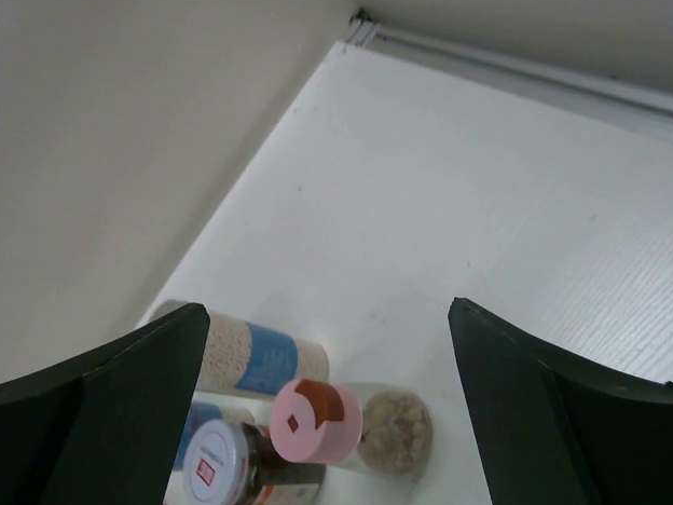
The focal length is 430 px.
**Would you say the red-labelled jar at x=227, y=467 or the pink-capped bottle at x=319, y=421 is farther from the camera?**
red-labelled jar

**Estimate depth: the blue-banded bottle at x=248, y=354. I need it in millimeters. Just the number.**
322

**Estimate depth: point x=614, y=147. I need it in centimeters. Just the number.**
29.4

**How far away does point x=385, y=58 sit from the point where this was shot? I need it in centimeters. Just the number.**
50.3

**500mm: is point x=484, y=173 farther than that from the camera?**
No.

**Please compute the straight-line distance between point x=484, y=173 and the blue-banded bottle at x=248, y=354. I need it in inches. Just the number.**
9.5

